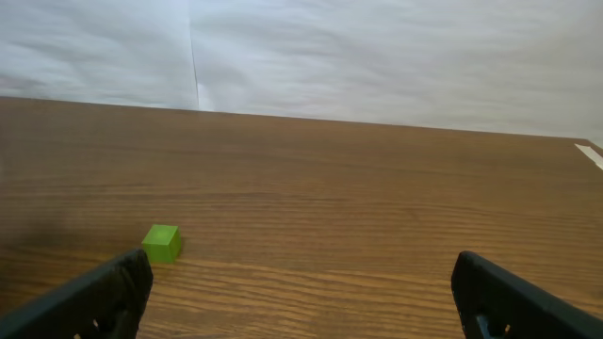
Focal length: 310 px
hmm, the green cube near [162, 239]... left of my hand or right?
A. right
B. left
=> B
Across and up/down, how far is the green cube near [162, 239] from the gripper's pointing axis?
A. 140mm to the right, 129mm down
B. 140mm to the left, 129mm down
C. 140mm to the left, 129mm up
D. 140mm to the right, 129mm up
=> B
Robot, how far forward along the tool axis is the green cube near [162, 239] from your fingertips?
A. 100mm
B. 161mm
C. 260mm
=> B
